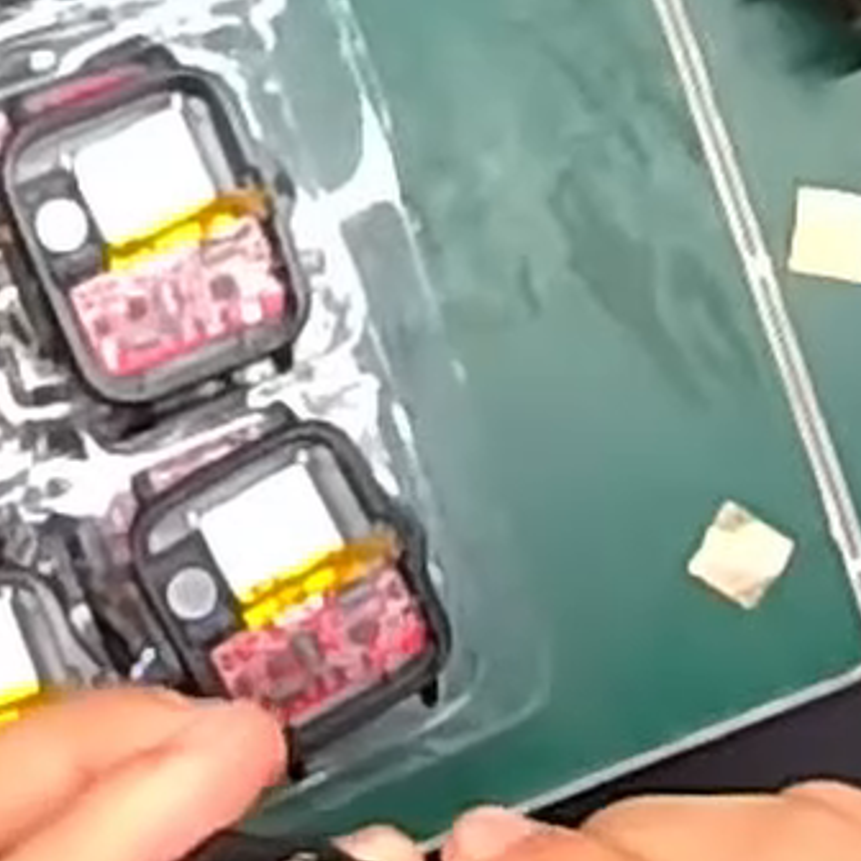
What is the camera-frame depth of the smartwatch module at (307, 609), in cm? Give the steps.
Edge pixels: (228, 452), (361, 726)
Real span across the line of sight: about 4.4 cm
Apparent span = sqrt((361 - 228)^2 + (726 - 452)^2) = 305 px
Focal length: about 1980 px
Depth = focal length * real span / apparent span = 1980 * 4.4 / 305 = 28.6 cm
